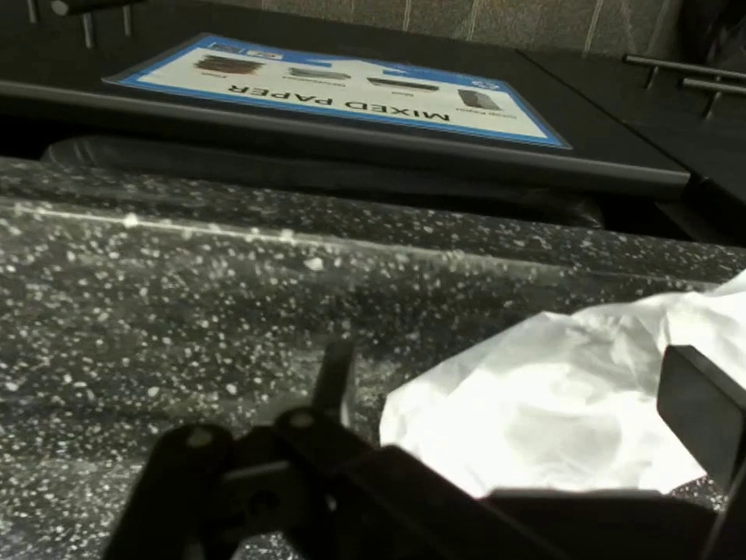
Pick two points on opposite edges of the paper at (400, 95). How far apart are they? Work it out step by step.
True span: about 28.2 cm
Edges: (159, 59), (538, 116)
Apparent span = sqrt((538 - 159)^2 + (116 - 59)^2) = 383 px
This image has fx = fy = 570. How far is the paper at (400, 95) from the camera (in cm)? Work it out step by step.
Distance = focal length * true span / apparent span = 570 * 28.2 / 383 = 42.0 cm
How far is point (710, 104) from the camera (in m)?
0.536
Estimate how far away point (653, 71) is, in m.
0.661
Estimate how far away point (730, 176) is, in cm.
34.9
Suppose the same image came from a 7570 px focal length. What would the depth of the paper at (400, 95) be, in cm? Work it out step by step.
Distance = focal length * true span / apparent span = 7570 * 28.2 / 383 = 557.4 cm
